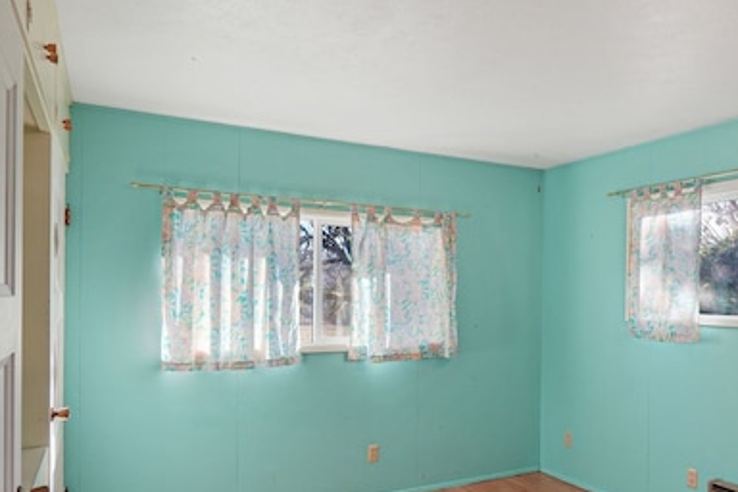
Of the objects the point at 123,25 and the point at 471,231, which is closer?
the point at 123,25

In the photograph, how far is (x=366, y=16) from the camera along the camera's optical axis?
2.35 meters

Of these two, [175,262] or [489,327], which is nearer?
[175,262]

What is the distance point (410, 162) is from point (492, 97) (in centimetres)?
132

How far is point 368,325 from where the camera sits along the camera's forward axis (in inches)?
162

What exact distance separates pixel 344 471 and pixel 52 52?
2.94 meters

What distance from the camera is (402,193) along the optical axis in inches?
172

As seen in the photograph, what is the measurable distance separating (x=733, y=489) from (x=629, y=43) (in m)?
2.41

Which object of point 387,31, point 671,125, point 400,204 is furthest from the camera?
point 400,204

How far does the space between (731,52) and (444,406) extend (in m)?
2.98

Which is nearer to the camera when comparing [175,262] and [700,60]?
[700,60]

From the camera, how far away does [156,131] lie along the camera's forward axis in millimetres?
3803

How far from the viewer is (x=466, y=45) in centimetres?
255

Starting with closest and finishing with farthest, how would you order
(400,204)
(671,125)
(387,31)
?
1. (387,31)
2. (671,125)
3. (400,204)

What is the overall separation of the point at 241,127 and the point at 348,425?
2.04 metres

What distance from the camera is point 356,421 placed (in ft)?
13.5

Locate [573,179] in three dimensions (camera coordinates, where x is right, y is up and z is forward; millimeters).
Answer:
(1578, 508, 4526)

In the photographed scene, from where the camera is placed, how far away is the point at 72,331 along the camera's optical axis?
3540 millimetres

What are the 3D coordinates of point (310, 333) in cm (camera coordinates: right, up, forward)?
(-37, -59, 413)

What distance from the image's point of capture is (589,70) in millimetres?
2715

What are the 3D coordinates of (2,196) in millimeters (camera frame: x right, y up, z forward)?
(-608, 77, 1154)

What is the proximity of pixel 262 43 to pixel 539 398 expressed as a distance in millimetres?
3432

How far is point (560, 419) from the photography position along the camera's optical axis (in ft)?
14.7
